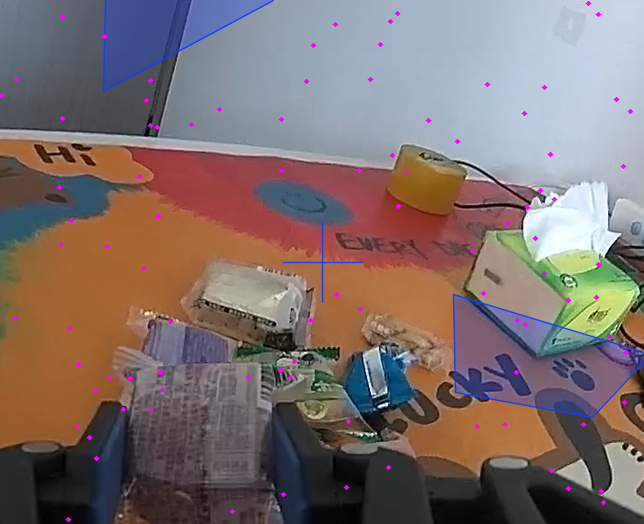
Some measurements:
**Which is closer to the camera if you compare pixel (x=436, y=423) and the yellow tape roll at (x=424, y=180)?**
pixel (x=436, y=423)

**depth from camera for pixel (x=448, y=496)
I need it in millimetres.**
103 mm

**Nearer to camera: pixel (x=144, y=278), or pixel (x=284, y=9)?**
pixel (x=144, y=278)

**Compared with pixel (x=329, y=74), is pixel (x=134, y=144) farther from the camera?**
no

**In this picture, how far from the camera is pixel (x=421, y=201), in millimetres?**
725 mm

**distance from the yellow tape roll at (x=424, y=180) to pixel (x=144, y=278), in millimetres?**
380 mm

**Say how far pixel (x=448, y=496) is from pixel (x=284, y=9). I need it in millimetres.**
1643 mm

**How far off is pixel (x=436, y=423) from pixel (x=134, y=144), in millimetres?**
395 mm

